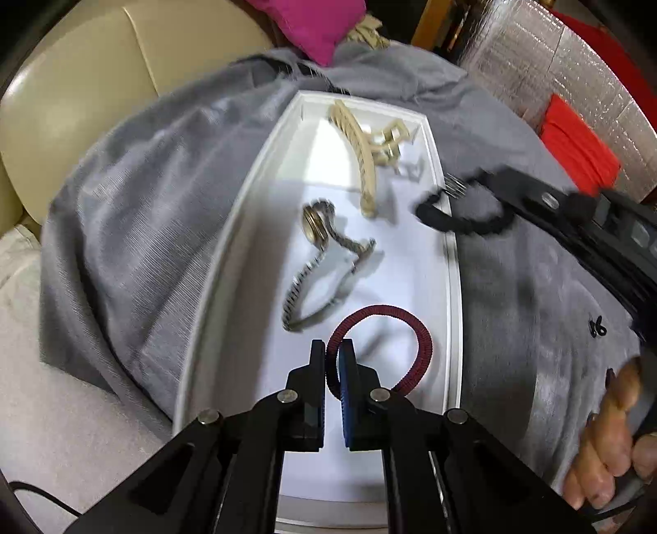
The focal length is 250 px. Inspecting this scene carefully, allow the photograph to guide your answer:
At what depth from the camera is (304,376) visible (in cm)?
9.3

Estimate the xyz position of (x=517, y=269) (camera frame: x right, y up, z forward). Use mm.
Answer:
(192, 14, 204)

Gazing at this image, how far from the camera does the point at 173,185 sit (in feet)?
0.598

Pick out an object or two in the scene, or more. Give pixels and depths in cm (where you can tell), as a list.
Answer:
- metal watch (317, 230): 16.1 cm
- grey cloth (534, 288): 20.0 cm
- dark red hair tie (423, 348)
- white tray (246, 206): 15.0 cm
- black beaded bracelet (463, 219)

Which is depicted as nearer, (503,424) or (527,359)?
(503,424)

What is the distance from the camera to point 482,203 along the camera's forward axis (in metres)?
0.235

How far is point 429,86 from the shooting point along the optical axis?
366 mm

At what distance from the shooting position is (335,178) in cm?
19.8

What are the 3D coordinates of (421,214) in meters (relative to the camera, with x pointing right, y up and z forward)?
(0.052, 0.039, 0.132)

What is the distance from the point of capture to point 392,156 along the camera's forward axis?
0.198 metres

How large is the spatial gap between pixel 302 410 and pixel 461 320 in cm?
9.7

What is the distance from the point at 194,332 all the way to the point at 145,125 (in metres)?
0.260

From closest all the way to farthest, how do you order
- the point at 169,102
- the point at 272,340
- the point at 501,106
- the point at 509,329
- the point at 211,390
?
1. the point at 211,390
2. the point at 272,340
3. the point at 509,329
4. the point at 169,102
5. the point at 501,106

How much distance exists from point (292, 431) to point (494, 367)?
16.4 centimetres

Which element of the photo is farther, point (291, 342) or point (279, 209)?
point (279, 209)

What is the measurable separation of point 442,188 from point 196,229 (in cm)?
17.1

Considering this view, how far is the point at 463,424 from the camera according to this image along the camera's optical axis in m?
0.060

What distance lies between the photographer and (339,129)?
215 millimetres
